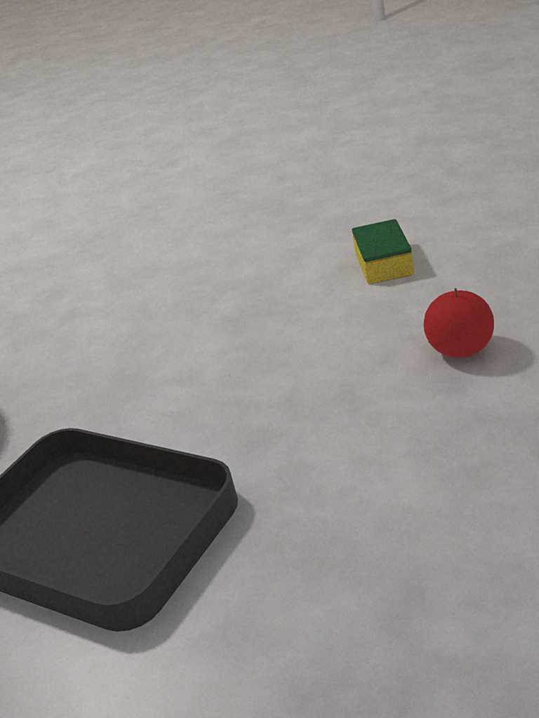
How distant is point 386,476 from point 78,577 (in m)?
0.299

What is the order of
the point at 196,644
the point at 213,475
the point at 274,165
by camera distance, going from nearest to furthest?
the point at 196,644, the point at 213,475, the point at 274,165

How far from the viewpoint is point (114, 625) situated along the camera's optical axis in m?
0.765

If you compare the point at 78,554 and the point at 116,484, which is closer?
the point at 78,554

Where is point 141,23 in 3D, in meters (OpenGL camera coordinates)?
(-0.388, 1.017, -2.767)

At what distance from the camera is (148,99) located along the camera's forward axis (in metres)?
2.070

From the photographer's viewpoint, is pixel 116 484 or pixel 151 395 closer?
pixel 116 484

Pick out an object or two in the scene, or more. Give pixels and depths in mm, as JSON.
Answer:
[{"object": "tray", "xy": [107, 524], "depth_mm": 880}]

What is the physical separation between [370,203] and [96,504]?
689mm

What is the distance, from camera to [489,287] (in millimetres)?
1116

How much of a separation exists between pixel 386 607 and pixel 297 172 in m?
0.956

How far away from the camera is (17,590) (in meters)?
0.816

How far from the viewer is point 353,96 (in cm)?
181.8

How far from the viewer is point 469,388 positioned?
956 millimetres

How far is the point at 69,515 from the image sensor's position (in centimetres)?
90.3

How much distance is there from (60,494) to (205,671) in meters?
0.290

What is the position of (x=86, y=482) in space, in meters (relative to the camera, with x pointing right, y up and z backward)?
(-0.188, -0.127, -0.941)

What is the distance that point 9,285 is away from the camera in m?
1.383
